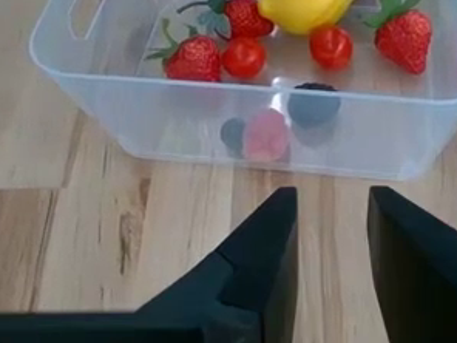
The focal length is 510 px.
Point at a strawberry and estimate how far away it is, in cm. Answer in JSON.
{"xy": [403, 34], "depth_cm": 28.2}
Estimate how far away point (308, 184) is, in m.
0.264
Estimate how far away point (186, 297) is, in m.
0.061
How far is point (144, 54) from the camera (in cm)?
31.6
